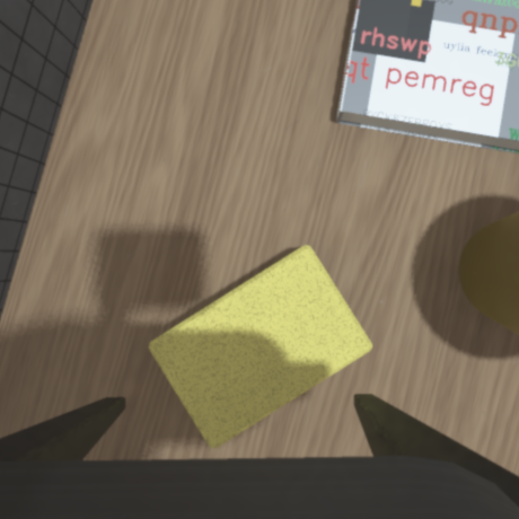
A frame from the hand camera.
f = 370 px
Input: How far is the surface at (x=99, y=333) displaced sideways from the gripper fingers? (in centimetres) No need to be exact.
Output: 10 left
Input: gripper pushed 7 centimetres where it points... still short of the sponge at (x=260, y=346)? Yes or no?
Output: no
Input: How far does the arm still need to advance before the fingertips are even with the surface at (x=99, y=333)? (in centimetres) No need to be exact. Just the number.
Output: 9
